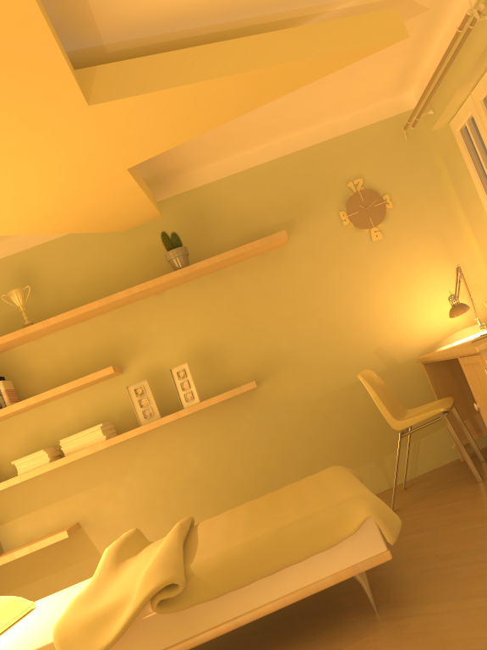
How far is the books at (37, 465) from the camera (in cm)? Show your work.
Opposite edges: (17, 470), (60, 457)
Real size ≈ 27.0 cm
Size in the image = sqrt((60 - 17)^2 + (470 - 457)^2) = 45 px
Focal length ≈ 750 px
Distance = focal length * real size / size in the image = 750 * 27.0 / 45 = 450.0 cm
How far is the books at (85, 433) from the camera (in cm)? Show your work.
Opposite edges: (60, 445), (114, 425)
Real size ≈ 35.1 cm
Size in the image = sqrt((114 - 60)^2 + (445 - 425)^2) = 58 px
Distance = focal length * real size / size in the image = 750 * 35.1 / 58 = 453.9 cm
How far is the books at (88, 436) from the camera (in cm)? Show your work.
Opposite edges: (59, 444), (114, 428)
Real size ≈ 34.8 cm
Size in the image = sqrt((114 - 59)^2 + (444 - 428)^2) = 57 px
Distance = focal length * real size / size in the image = 750 * 34.8 / 57 = 457.9 cm
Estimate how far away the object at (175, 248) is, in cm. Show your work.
Opposite edges: (165, 231), (174, 270)
Real size ≈ 25.2 cm
Size in the image = sqrt((174 - 165)^2 + (270 - 231)^2) = 40 px
Distance = focal length * real size / size in the image = 750 * 25.2 / 40 = 472.5 cm
